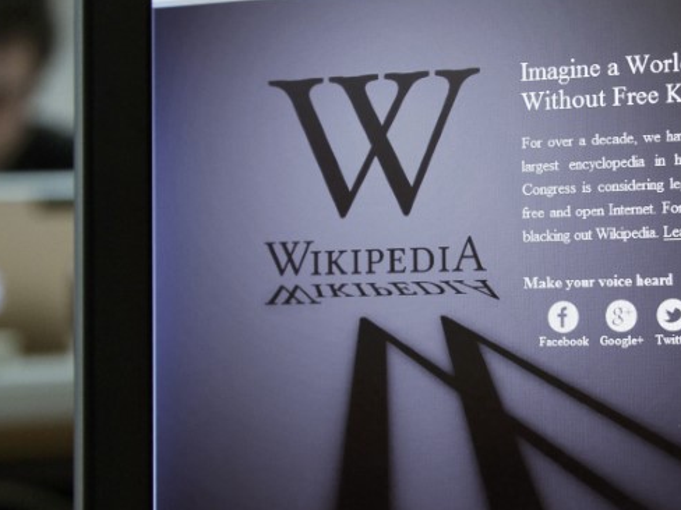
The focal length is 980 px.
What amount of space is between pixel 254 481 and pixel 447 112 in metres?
0.20

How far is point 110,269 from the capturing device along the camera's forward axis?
503 millimetres

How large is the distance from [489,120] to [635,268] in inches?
3.8

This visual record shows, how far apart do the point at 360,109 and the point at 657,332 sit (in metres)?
0.18

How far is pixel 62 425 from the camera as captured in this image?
247 centimetres

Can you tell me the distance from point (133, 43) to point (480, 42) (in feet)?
0.58

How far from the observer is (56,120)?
3709mm

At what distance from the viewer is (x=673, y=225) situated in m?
0.44

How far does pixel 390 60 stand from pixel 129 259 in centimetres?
16

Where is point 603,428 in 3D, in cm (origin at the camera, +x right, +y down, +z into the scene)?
(12, 8, 44)

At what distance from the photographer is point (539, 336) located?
449 mm

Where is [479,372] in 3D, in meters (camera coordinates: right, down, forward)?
(0.06, 0.06, 0.45)

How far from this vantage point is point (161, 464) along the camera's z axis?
49 cm

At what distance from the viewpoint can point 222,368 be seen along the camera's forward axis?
19.1 inches

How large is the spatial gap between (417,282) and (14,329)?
251 cm

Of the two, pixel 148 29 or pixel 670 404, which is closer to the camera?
pixel 670 404

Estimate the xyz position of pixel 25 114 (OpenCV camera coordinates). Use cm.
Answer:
(-114, -51, 362)

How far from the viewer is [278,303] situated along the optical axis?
482mm

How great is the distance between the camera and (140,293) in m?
0.50
